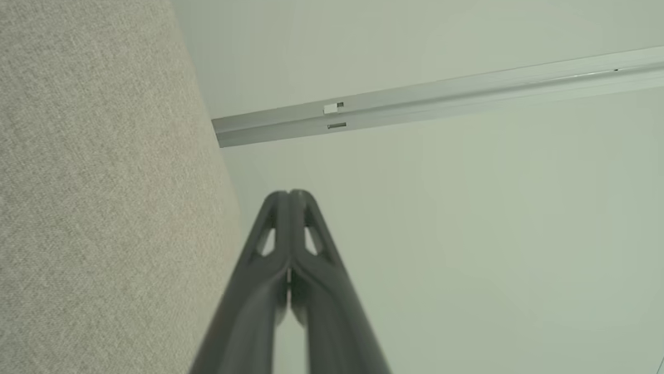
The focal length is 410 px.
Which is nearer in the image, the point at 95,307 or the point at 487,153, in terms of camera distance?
the point at 95,307

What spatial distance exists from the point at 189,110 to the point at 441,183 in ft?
1.782

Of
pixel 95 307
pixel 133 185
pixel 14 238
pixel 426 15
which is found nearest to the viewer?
pixel 14 238

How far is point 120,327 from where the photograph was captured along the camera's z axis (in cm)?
20.6

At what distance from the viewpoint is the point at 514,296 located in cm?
89.0

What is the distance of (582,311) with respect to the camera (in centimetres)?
90.5

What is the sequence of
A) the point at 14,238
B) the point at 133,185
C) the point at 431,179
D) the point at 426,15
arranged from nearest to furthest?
the point at 14,238
the point at 133,185
the point at 426,15
the point at 431,179

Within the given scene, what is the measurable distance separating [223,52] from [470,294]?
2.271ft

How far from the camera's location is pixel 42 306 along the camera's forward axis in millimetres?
156

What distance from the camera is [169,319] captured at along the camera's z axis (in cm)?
25.8

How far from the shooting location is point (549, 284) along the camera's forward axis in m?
0.871

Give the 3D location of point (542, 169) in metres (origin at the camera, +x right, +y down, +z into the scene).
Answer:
(0.363, -0.030, 0.751)

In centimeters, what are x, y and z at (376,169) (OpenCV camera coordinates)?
(8.0, -3.3, 76.5)

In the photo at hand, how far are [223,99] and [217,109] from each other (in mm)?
24

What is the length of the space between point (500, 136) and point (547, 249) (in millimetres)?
267

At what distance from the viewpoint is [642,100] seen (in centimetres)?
68.4

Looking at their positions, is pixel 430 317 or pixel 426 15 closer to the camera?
pixel 426 15

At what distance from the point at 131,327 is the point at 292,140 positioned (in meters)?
0.553

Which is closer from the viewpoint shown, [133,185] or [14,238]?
[14,238]

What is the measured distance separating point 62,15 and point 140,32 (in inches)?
3.34

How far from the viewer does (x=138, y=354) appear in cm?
21.9

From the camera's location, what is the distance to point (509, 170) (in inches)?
29.68

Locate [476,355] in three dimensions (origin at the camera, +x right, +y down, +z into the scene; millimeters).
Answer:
(330, 388, 979)
